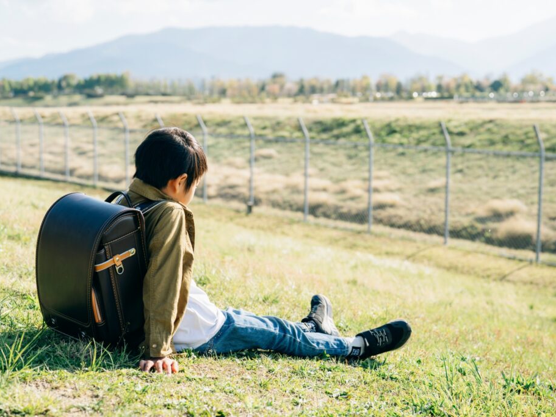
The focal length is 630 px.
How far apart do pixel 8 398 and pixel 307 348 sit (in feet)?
5.58

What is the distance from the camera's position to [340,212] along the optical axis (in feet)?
54.9

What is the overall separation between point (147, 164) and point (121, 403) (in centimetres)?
114

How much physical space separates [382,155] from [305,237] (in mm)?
10198

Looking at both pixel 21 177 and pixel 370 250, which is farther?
pixel 21 177

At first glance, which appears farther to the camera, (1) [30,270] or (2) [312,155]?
(2) [312,155]

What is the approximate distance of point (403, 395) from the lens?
3318 mm

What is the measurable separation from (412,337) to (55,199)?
24.7ft

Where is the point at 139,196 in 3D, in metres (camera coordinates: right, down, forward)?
(-0.70, -0.06, 3.20)

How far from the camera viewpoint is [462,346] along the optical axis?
17.2 feet

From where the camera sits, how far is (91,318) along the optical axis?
3.01 m

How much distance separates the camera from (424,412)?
308 cm

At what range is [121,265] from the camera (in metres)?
2.99

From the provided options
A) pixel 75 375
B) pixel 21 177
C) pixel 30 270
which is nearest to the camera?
pixel 75 375

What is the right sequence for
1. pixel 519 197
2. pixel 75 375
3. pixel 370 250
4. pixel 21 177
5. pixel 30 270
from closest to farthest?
pixel 75 375
pixel 30 270
pixel 370 250
pixel 519 197
pixel 21 177

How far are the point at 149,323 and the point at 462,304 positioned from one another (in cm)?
583

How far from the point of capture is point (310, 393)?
3169 millimetres

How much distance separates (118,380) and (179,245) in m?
0.68

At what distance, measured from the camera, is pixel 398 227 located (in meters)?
15.4

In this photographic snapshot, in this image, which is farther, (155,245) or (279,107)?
(279,107)

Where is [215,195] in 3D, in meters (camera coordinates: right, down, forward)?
(-1.89, -0.41, 19.17)

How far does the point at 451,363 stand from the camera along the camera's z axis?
13.1ft

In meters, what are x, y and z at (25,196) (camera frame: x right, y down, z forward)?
(-4.26, -0.21, 10.64)
